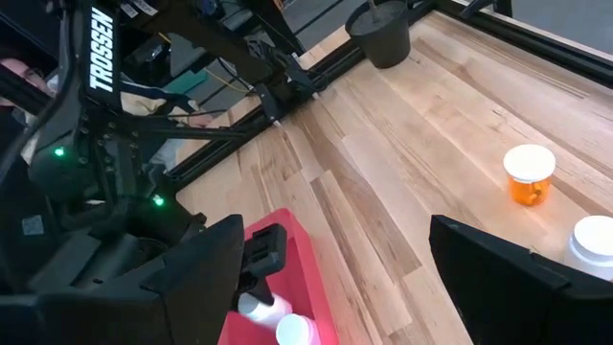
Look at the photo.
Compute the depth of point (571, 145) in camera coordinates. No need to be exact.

Somewhere near 0.38 m.

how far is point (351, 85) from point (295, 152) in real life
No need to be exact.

Around 0.19 m.

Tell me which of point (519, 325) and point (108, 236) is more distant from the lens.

That's point (108, 236).

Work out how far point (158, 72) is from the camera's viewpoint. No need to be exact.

It's 3.17 m away.

